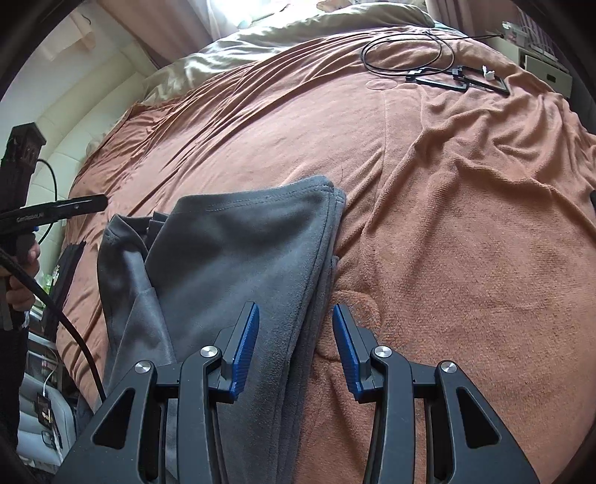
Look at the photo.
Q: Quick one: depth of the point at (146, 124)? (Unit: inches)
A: Around 28.1 in.
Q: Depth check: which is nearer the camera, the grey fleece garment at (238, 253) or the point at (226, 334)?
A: The point at (226, 334), it seems.
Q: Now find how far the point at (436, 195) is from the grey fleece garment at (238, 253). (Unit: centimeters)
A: The distance is about 17.2 cm.
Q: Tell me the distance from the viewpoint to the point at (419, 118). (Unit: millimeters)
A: Estimated at 227 mm.
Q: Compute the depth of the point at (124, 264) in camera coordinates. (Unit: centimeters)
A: It's about 19.6 cm away.
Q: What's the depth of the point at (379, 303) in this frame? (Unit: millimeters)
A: Somewhere near 158 mm.
